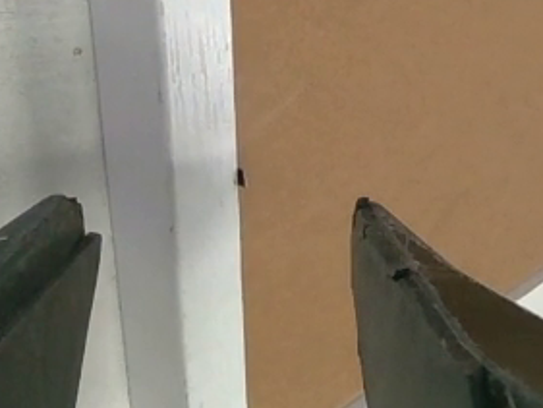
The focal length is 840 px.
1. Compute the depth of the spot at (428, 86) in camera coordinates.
Approximately 23 centimeters.
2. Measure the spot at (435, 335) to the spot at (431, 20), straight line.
Approximately 15 centimeters.
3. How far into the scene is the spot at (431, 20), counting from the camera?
Approximately 22 centimeters.
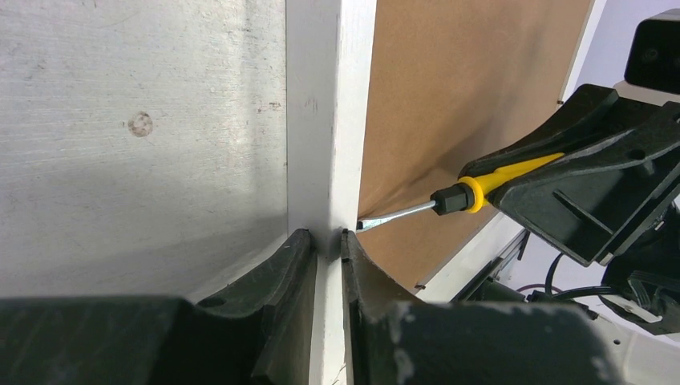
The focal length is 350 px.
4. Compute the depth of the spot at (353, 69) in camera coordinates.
Approximately 12 centimeters.
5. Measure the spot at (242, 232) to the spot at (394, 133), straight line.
Approximately 9 centimeters.
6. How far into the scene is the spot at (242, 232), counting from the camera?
Approximately 14 centimeters.
